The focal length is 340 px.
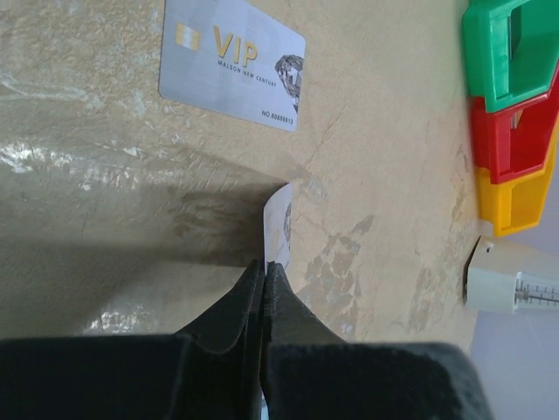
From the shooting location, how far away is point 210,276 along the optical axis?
0.556 ft

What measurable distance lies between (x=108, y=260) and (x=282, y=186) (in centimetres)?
10.0

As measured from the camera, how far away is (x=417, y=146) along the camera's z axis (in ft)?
1.097

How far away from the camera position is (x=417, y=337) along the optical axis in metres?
0.420

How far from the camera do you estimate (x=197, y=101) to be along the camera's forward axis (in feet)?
0.492

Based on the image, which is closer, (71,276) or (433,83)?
(71,276)

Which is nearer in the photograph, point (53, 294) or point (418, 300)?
point (53, 294)

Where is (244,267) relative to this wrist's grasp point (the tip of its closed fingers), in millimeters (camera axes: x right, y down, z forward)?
(-14, 5, 37)

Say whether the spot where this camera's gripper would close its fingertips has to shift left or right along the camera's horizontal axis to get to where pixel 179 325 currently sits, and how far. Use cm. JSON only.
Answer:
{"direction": "left", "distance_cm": 4.2}

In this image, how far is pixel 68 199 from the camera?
0.388ft

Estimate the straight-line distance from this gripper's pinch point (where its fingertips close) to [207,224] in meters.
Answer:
0.038

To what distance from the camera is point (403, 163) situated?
1.030ft

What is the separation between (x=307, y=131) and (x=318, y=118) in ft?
0.045

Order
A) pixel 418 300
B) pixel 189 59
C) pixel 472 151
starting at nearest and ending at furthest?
pixel 189 59
pixel 418 300
pixel 472 151

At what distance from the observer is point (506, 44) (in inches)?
14.23

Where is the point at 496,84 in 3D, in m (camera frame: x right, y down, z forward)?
(0.243, -0.147, 0.386)

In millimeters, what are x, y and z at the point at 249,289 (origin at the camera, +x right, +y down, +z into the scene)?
(-11, 24, 107)

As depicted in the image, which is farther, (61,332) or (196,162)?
(196,162)

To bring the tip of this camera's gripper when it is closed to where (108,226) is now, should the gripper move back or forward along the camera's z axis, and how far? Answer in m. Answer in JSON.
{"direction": "back", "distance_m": 0.018}

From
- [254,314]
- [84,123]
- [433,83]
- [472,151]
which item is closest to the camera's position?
[254,314]

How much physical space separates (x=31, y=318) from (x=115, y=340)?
111mm

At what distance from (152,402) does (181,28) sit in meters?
0.147

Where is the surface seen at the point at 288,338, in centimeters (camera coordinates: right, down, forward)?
(0.1, 2.6, 7.2)

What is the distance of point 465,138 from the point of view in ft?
1.469

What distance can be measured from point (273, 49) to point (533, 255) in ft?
1.822

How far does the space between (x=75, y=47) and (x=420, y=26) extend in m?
0.290

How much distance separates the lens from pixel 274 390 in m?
0.030
